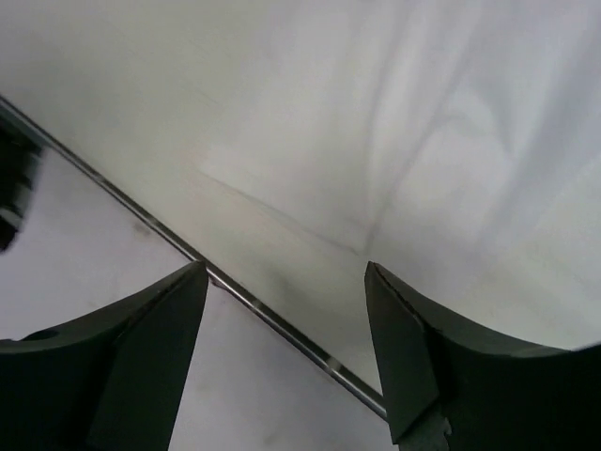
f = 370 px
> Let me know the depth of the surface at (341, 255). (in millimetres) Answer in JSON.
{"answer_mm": 225}
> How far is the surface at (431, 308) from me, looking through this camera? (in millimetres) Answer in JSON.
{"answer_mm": 97}
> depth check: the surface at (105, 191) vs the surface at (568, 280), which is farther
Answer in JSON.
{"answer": "surface at (105, 191)"}
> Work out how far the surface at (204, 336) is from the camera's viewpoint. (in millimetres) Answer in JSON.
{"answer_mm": 266}
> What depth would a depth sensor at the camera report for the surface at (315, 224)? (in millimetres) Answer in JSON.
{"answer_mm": 225}
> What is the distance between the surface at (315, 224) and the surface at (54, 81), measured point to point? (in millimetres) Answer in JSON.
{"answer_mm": 213}
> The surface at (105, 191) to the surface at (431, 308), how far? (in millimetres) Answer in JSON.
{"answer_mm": 246}
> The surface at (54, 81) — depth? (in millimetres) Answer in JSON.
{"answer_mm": 259}
